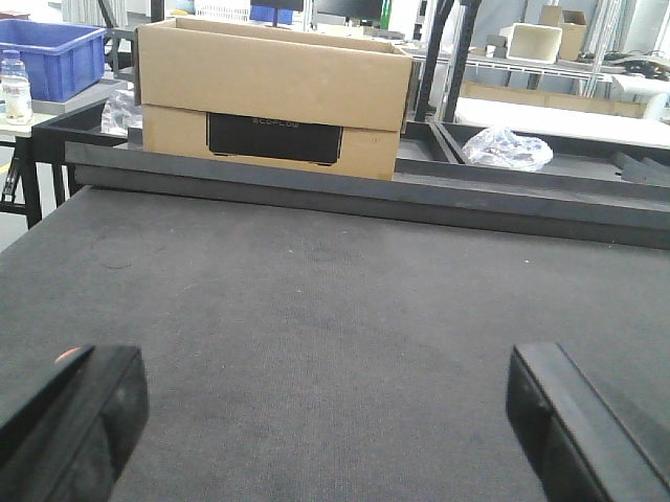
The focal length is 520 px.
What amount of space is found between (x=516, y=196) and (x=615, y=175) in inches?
37.60

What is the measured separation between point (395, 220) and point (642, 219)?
448mm

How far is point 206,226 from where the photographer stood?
84.3 cm

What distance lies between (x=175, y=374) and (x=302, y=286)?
22.8 cm

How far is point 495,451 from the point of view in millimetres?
488

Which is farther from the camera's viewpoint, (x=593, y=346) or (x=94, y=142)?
(x=94, y=142)

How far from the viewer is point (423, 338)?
0.63m

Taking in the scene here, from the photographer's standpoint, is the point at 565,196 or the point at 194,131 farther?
the point at 565,196

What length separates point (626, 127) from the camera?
2209mm

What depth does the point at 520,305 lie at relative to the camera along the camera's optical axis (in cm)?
73.1

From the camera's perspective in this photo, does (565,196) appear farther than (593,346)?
Yes

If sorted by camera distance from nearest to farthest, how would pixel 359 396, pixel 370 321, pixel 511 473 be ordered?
pixel 511 473 → pixel 359 396 → pixel 370 321

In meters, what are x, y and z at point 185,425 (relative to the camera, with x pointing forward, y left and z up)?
(0.473, 0.125, -0.179)

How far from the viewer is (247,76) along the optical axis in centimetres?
85.8

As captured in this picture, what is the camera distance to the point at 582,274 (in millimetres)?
837

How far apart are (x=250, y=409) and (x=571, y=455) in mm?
456

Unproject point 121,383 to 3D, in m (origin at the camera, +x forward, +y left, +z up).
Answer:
(0.092, 0.036, -0.027)

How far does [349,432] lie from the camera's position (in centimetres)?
48.6

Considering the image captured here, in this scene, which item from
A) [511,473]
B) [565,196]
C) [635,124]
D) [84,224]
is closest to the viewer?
[511,473]

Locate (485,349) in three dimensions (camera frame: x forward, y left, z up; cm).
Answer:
(62.8, -19.5, -14.7)

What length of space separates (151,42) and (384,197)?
1.517 feet

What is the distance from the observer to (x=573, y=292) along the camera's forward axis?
2.567ft

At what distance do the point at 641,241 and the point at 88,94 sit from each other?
4.960 feet
